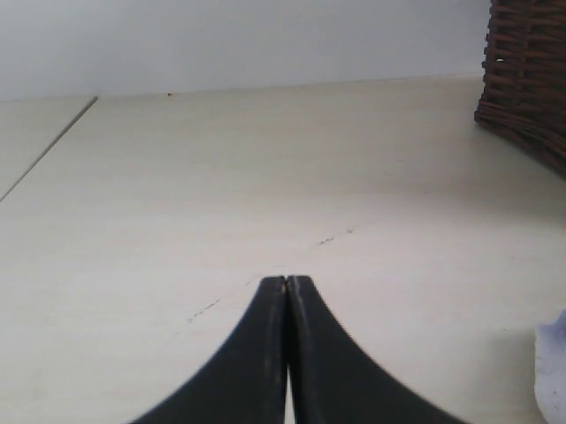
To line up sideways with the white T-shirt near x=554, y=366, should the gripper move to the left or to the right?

right

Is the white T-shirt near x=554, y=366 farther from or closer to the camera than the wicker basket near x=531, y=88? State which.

closer

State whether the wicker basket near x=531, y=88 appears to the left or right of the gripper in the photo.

right

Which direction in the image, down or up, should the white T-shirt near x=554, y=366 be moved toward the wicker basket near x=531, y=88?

up

